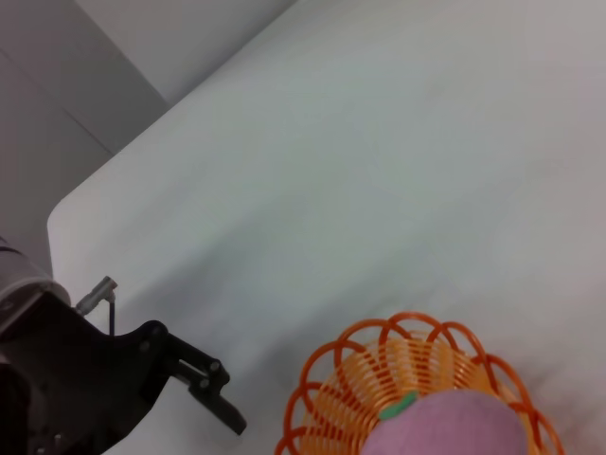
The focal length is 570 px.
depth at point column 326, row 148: 49.3 cm
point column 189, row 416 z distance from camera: 38.8 cm
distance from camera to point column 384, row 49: 53.9 cm
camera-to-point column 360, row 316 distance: 36.5 cm
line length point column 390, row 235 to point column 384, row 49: 22.6 cm
